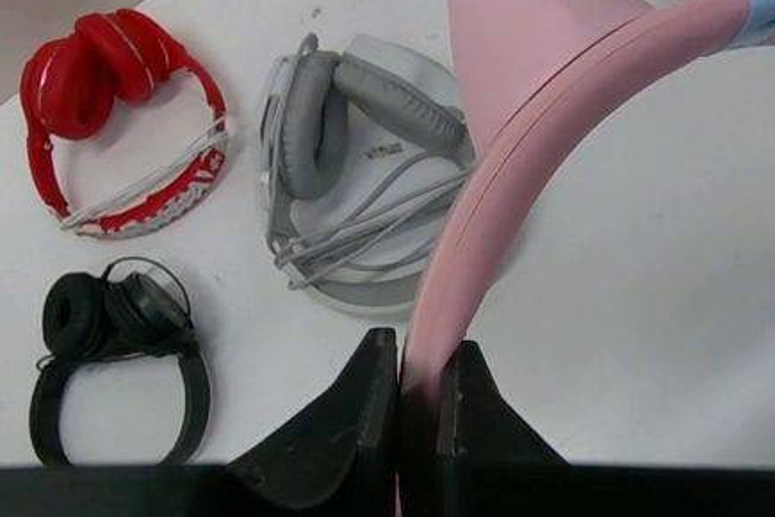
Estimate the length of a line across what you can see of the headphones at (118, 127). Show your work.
Real span ≈ 17.7 cm
Edges: (54, 41), (182, 213)
Apparent span = √((182 − 54)² + (213 − 41)²) = 214 px
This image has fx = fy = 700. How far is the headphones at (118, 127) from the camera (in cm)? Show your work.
Depth = focal length × real span ÷ apparent span = 700 × 17.7 ÷ 214 = 57.9 cm
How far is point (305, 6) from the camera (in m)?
0.652
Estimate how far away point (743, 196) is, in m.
0.518
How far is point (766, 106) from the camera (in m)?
0.537
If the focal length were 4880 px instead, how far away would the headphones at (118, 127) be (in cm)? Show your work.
Depth = focal length × real span ÷ apparent span = 4880 × 17.7 ÷ 214 = 403.6 cm
